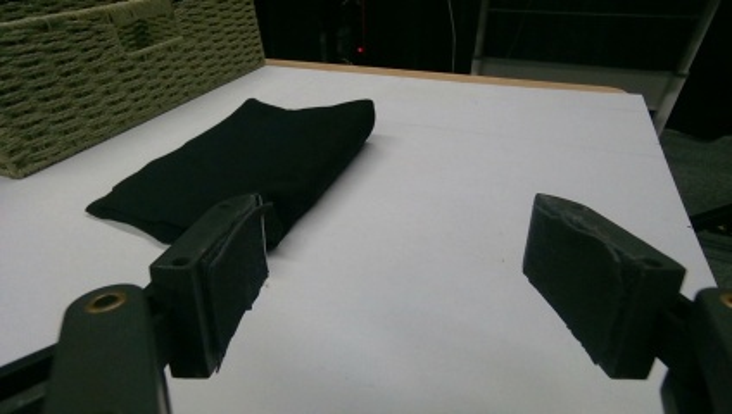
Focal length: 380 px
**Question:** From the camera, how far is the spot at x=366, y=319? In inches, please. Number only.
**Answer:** 7.6

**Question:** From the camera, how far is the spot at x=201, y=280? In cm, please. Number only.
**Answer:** 7.1

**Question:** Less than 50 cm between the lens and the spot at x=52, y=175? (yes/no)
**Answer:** Yes

